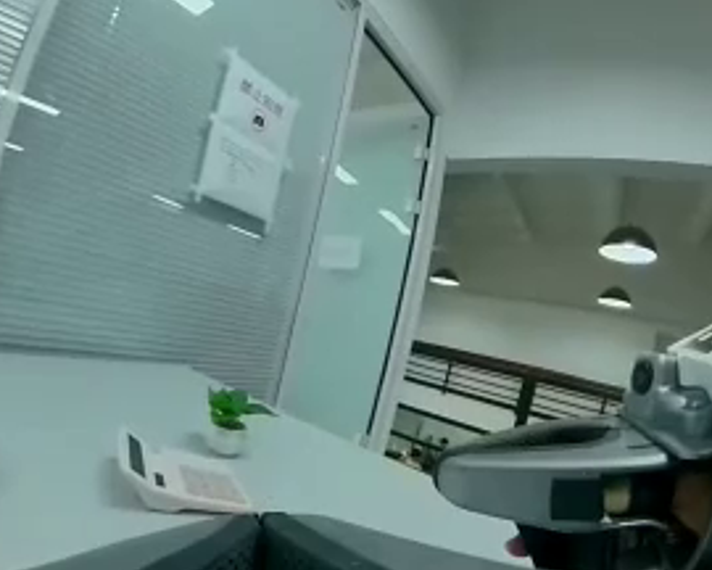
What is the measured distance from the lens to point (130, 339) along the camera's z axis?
971 millimetres

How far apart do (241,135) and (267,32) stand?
16.93 inches

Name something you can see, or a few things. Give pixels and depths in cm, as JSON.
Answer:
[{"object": "calculator", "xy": [180, 476], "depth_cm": 36.8}]

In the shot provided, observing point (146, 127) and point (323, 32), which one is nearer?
point (146, 127)

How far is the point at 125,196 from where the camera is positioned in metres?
0.924

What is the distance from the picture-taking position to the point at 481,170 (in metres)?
2.980

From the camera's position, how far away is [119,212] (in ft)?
3.003

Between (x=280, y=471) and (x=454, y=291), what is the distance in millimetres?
4728

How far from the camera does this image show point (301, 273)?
1.592m

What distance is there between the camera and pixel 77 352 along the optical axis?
2.751 feet

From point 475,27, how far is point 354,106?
5.678ft

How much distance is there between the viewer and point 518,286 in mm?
4804

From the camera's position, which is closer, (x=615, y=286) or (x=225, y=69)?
(x=225, y=69)

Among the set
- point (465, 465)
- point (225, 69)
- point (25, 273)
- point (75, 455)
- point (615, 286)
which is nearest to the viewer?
point (465, 465)

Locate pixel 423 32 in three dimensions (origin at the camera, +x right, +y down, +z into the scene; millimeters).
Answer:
(466, -1542, 2328)

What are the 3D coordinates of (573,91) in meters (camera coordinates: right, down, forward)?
(1.525, -1.321, 2.595)

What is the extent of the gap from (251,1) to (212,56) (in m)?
0.307

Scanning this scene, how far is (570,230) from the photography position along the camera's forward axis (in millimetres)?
4449
